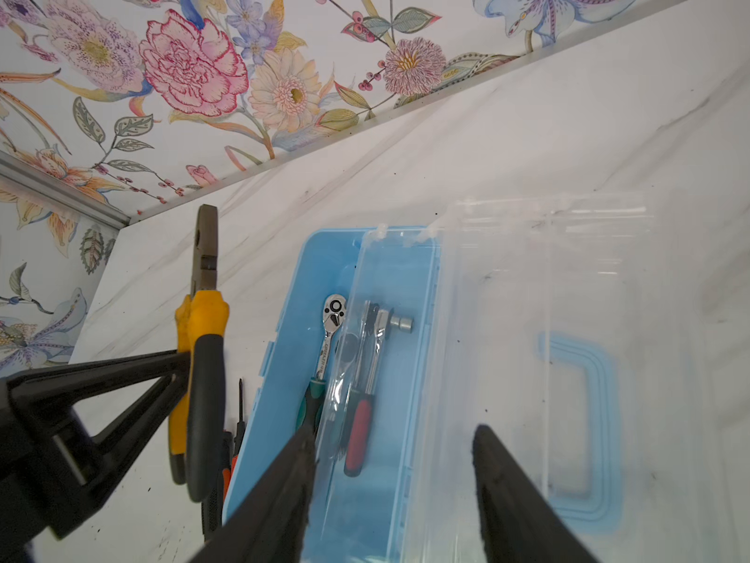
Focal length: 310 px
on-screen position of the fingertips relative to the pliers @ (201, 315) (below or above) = below
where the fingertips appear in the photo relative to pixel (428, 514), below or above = above
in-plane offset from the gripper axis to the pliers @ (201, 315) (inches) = left 4.4, then down 0.8
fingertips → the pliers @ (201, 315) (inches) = 5.8
